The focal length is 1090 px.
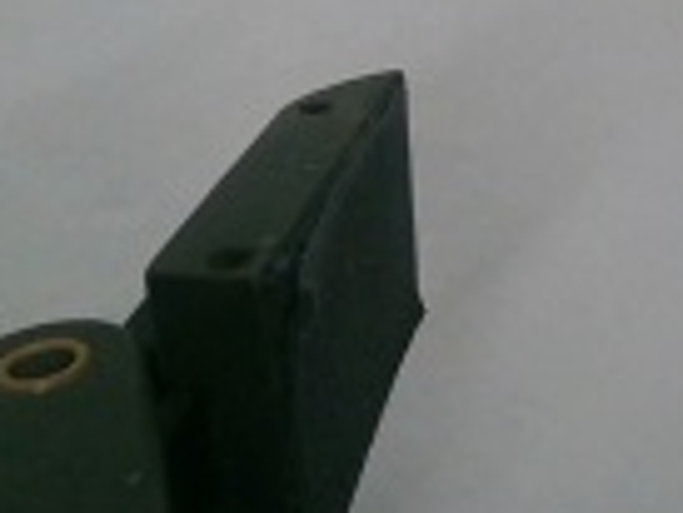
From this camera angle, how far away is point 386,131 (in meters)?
0.097

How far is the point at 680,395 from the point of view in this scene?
162 mm

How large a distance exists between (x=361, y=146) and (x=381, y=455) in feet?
0.230

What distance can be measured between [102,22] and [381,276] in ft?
0.278

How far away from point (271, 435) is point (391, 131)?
1.32 inches

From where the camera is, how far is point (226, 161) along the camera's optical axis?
161 mm

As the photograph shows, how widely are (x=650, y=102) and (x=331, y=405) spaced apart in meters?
0.115

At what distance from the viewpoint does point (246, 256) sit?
0.077 metres

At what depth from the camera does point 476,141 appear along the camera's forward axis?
17.0 centimetres

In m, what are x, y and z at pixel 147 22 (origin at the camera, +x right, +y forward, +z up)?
(-0.027, 0.166, 0.034)

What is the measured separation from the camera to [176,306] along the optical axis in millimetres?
76

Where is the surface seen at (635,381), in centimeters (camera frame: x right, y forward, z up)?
(4.4, 16.2, -1.9)

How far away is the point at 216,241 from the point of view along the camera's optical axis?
0.079 meters

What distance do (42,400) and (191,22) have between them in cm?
10.3

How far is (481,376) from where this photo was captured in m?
0.157

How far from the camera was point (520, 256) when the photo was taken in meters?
0.165

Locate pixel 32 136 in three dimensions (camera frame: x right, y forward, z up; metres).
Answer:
(-0.040, 0.157, 0.016)
